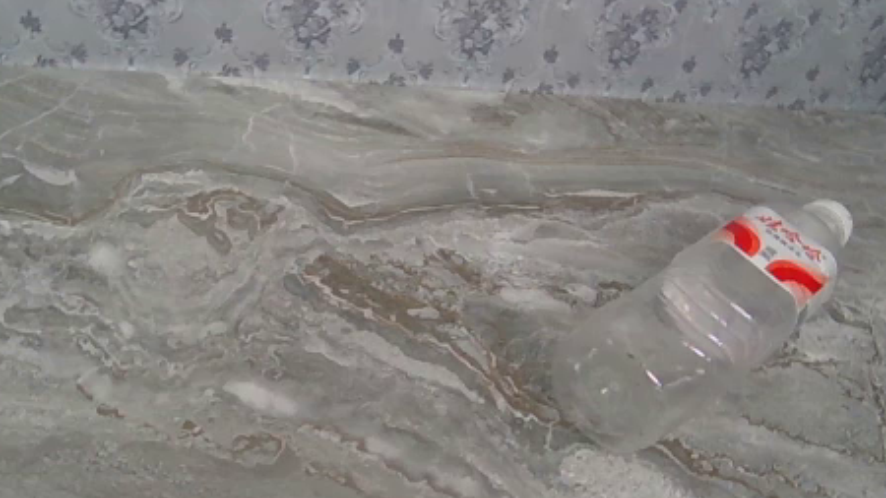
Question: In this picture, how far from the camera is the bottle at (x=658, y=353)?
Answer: approx. 12.4 in

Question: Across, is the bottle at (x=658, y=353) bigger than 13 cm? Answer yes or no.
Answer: no

